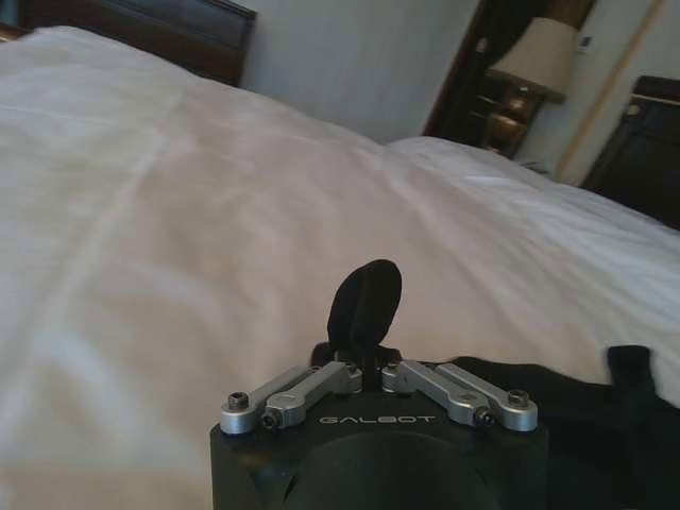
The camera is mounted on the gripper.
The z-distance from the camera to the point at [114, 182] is 34.7 cm.
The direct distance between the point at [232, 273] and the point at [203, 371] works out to 9.9 cm.
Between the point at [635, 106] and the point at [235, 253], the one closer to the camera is the point at [235, 253].
